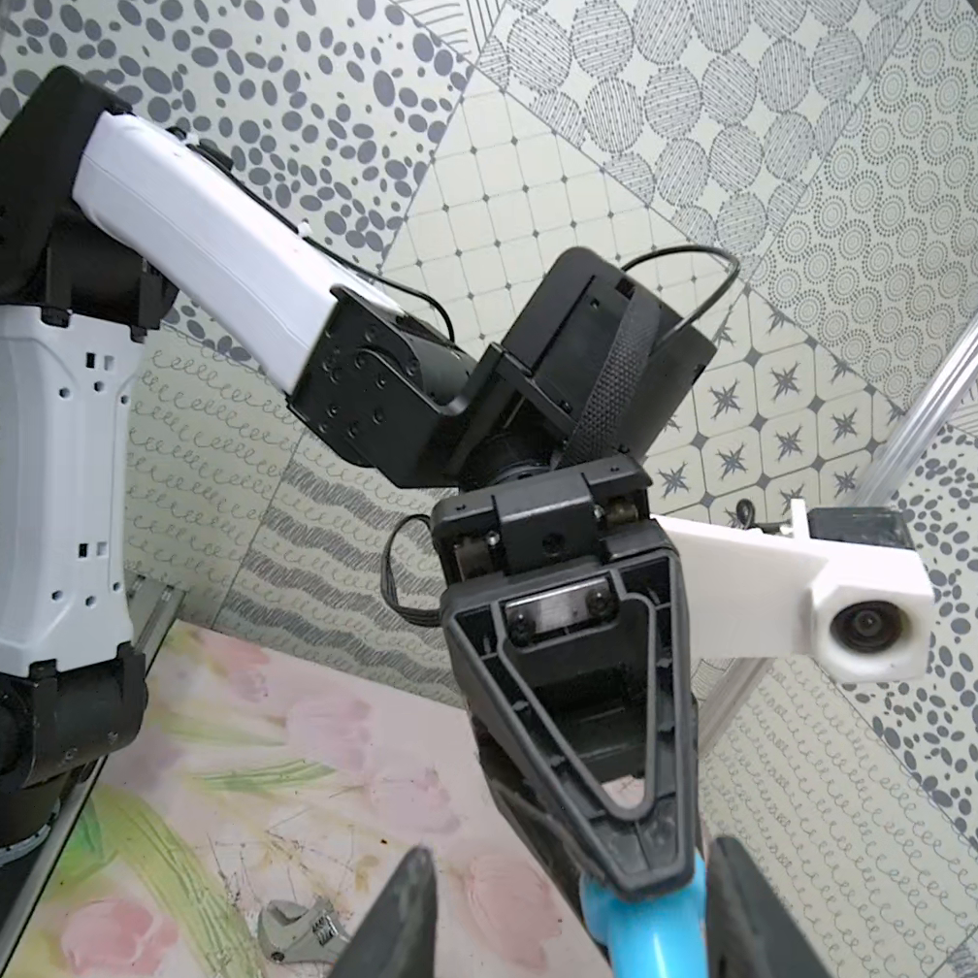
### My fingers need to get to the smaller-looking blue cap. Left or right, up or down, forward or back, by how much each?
It's 15 mm to the right, 31 mm down and 12 mm forward.

